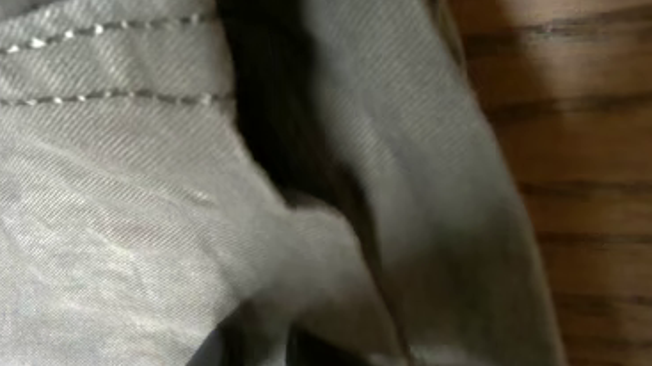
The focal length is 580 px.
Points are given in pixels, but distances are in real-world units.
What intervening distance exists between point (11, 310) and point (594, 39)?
0.383 ft

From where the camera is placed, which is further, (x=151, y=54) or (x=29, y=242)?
(x=29, y=242)

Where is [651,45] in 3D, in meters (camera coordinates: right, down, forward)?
(0.036, -0.015, 0.067)

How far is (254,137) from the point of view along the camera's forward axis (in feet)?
0.272

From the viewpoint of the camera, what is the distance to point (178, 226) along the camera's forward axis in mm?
91

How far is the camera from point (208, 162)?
83 millimetres

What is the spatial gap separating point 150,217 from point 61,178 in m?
0.017

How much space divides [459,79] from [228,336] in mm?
52

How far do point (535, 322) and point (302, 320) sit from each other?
1.32 inches

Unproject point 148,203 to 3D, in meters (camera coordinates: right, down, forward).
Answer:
(-0.029, 0.003, 0.091)

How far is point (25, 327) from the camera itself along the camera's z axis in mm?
118

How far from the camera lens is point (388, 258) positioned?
85mm

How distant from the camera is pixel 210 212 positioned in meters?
0.088

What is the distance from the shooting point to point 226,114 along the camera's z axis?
79 mm

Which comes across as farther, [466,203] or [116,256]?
[116,256]

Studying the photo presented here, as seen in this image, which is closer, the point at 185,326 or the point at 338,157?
the point at 338,157

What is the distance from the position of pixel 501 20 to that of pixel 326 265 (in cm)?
4.2

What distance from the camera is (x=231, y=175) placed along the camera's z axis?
0.083m

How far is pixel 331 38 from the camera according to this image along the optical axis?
0.242ft

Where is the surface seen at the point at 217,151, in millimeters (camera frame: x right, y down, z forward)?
(-16, -4, 81)
